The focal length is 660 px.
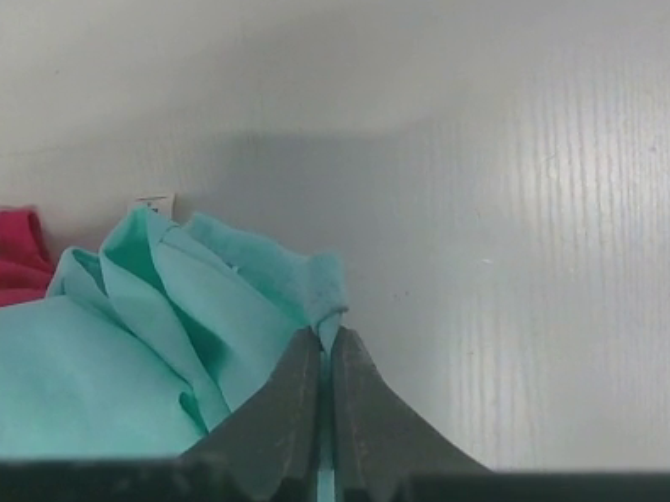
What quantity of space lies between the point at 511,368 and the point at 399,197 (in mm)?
99

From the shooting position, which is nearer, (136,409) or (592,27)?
(136,409)

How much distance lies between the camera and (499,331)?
12.38 inches

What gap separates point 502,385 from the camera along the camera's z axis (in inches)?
12.64

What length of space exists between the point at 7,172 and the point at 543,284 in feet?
0.921

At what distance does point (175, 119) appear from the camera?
0.324m

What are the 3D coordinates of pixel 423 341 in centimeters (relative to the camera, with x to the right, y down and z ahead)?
(4.3, 4.5, 32.4)

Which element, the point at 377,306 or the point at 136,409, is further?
the point at 377,306

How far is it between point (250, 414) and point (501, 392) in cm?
25.2

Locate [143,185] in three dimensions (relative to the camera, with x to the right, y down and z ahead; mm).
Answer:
(-97, -33, 336)

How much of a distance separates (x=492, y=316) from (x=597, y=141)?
92 mm

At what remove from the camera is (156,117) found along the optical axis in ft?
1.068

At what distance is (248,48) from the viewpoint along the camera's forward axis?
1.010 feet

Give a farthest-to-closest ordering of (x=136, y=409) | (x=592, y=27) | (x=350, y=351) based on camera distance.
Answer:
(x=592, y=27) > (x=136, y=409) > (x=350, y=351)

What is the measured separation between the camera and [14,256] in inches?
13.47

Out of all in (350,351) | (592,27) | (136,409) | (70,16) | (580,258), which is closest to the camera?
(350,351)

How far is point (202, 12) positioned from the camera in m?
0.308

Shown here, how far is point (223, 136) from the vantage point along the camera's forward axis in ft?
1.052

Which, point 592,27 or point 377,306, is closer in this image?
point 592,27

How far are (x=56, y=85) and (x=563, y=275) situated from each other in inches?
10.40

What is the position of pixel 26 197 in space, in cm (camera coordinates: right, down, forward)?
(-16.5, -2.8, 35.3)

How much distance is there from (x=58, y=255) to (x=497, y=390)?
242 millimetres

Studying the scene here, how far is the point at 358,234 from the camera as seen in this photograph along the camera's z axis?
1.043 feet
